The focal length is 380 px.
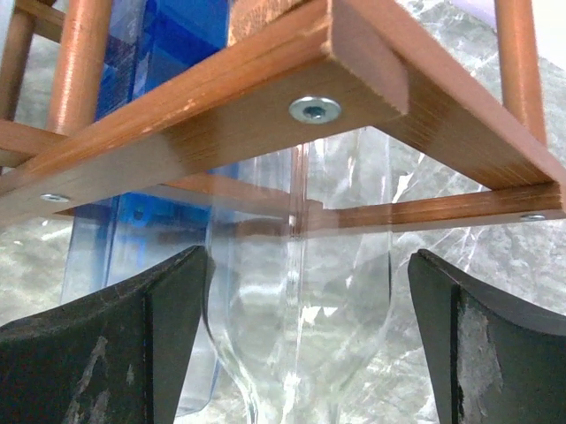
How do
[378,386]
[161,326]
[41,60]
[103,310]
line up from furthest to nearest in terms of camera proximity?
[41,60], [378,386], [161,326], [103,310]

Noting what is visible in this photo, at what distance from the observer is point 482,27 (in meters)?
0.309

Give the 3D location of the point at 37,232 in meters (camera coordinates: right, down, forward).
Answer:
(-0.169, 0.014, 0.283)

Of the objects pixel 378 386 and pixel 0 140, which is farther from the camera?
pixel 378 386

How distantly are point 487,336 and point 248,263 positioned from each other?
0.071 metres

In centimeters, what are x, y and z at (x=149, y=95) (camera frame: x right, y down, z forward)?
(-2.3, -2.0, 6.8)

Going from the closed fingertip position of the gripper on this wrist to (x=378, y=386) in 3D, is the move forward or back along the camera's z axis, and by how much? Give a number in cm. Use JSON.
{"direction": "forward", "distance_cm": 10.5}

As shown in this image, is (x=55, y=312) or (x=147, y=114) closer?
(x=147, y=114)

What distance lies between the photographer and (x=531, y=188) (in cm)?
11.3

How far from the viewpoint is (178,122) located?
6.3cm

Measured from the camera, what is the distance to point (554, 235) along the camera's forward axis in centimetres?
27.1

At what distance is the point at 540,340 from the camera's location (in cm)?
5.6

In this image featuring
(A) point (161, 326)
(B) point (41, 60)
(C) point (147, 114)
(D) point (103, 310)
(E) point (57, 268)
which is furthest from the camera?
(B) point (41, 60)

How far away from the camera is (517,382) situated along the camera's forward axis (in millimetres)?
63

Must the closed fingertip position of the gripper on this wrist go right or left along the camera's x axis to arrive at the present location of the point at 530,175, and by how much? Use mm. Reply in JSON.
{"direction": "right", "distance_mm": 62}

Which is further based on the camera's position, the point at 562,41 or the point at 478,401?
the point at 562,41

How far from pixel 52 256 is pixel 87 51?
191 millimetres

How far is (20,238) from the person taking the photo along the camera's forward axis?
282mm

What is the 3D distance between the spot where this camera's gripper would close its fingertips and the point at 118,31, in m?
0.147

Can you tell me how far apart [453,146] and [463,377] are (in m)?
0.056

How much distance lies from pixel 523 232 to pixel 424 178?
0.085 m

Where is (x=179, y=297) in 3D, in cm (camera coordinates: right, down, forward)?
(-3.2, 2.7, 12.5)

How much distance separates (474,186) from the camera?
0.920 ft

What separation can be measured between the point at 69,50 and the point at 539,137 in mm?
160

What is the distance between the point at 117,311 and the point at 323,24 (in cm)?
7.6

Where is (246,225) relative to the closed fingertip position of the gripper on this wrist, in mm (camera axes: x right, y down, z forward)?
(-22, -14, -25)

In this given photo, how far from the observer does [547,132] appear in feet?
0.944
